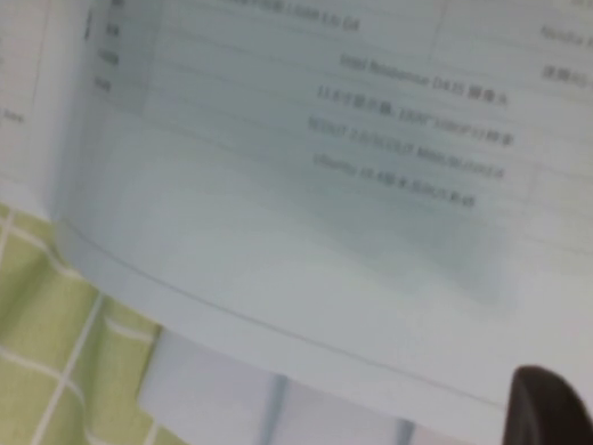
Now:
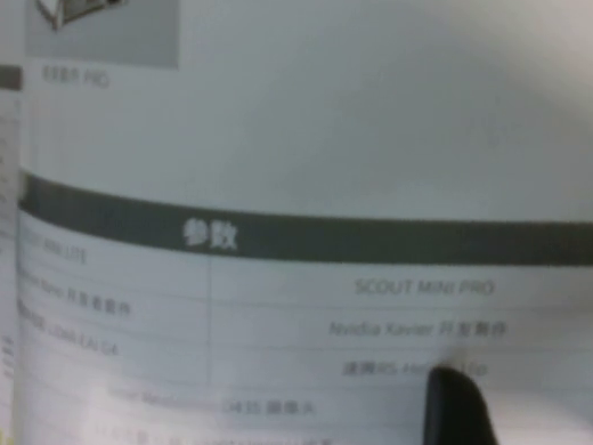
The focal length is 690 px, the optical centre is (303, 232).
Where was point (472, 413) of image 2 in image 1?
on the gripper
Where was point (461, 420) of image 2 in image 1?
on the gripper
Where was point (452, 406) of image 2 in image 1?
on the gripper
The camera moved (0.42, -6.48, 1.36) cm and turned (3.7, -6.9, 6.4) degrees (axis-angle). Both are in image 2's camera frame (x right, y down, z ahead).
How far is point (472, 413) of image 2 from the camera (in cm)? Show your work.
Same point in image 1: it moves with the camera, so can't triangulate
Depth ≈ 9.8 cm
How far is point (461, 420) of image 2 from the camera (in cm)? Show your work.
Same point in image 1: it moves with the camera, so can't triangulate
Depth ≈ 9.6 cm
